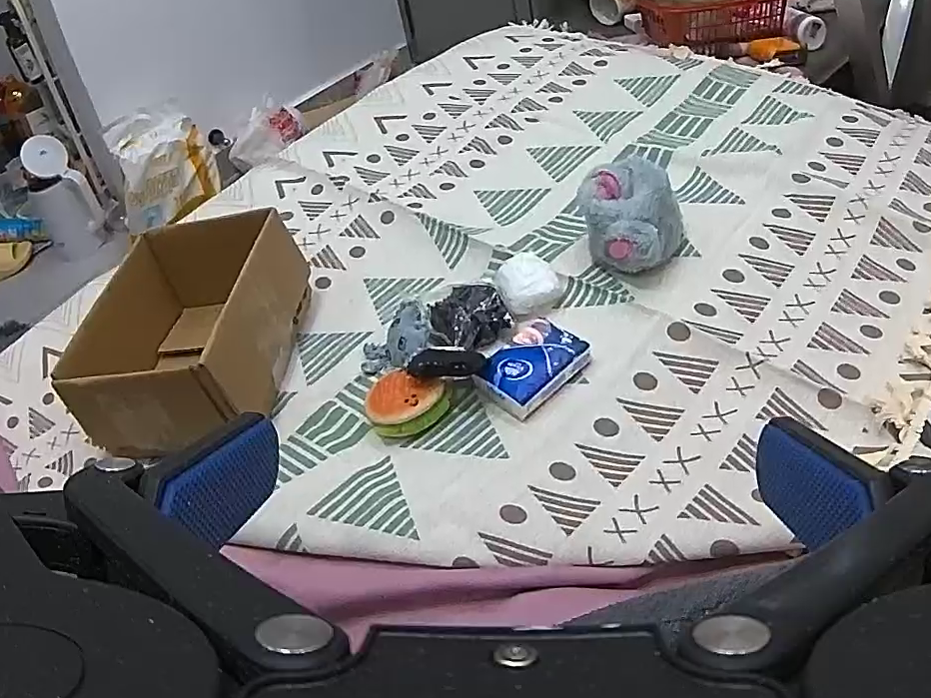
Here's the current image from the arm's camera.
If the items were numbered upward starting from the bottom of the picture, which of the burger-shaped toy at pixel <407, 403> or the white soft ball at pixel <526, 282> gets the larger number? the white soft ball
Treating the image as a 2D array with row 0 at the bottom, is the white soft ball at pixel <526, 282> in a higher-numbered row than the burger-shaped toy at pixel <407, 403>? yes
